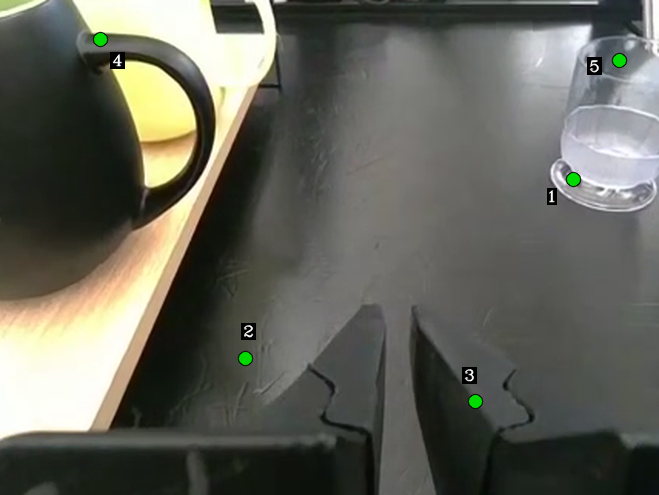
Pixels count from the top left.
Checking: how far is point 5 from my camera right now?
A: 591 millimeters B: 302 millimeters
B
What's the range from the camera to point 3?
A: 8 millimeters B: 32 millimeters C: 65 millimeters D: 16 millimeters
C
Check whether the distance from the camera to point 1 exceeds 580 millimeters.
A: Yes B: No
B
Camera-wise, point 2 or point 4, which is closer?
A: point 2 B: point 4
B
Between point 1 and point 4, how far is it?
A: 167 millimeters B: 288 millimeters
B
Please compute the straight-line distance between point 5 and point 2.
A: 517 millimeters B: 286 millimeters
B
